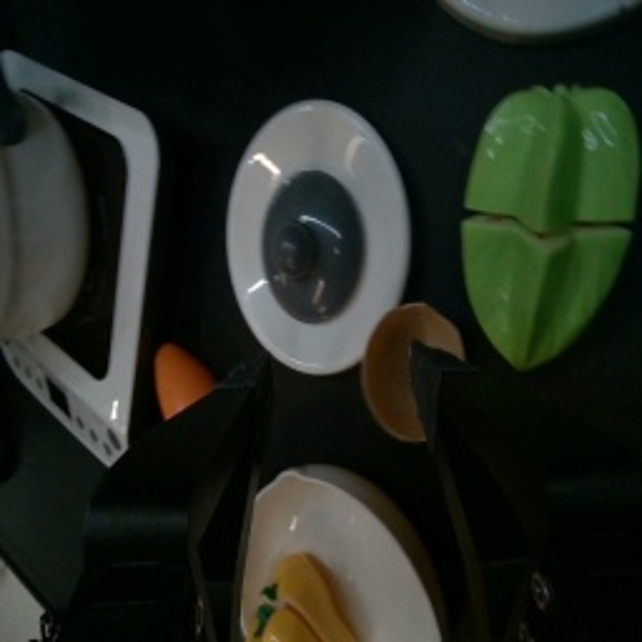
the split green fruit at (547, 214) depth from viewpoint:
13.2 centimetres.
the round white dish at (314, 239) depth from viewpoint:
18.4 centimetres.
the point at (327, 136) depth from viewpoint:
18.0 centimetres.
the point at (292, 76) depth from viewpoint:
19.2 centimetres.
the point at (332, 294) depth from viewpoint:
18.5 centimetres.
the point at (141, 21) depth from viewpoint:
23.5 centimetres.
